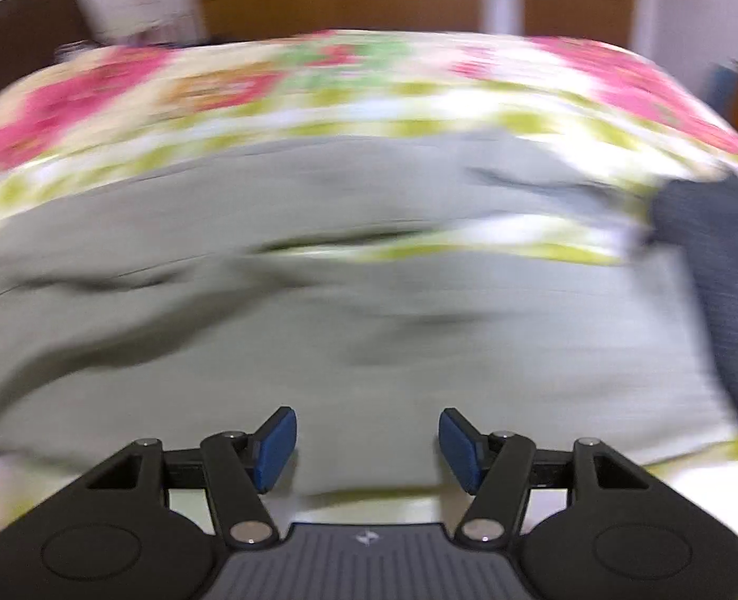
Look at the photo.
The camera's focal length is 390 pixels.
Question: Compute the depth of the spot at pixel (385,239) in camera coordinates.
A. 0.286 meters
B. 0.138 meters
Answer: A.

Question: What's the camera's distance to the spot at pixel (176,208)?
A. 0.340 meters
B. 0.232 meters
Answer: A.

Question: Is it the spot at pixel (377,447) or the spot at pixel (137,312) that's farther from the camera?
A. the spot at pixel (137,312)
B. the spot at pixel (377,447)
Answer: A.

